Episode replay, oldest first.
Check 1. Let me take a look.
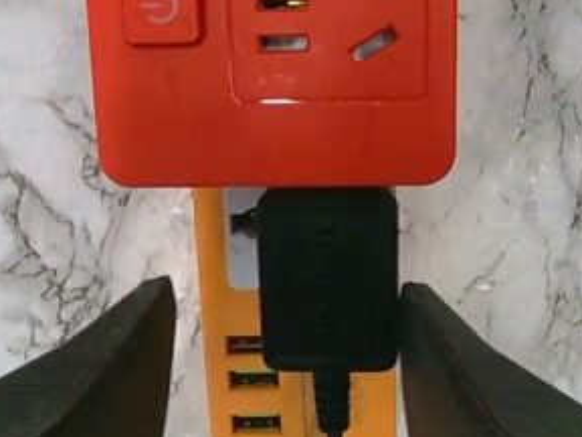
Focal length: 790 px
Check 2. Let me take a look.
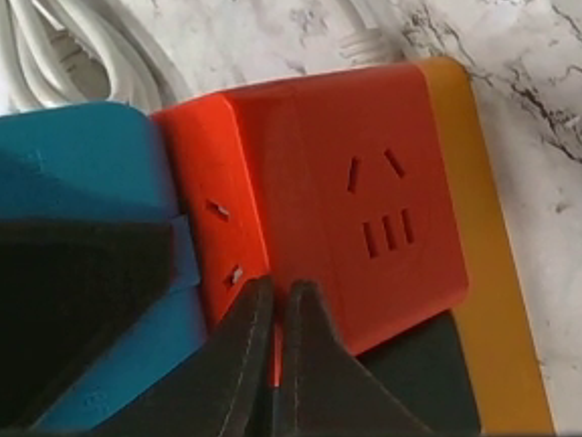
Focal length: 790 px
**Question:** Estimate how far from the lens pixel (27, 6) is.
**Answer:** 0.309 meters

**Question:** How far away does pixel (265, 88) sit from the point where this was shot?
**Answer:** 0.156 meters

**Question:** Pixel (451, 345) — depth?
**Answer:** 0.186 meters

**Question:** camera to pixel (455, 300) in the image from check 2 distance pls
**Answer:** 0.183 meters

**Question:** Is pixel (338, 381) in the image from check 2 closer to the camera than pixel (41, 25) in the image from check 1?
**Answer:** yes

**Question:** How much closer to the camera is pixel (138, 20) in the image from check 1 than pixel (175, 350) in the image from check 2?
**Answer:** 0.037 meters

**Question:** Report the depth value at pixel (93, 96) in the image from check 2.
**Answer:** 0.314 meters

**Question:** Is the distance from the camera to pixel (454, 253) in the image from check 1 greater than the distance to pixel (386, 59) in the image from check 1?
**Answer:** yes

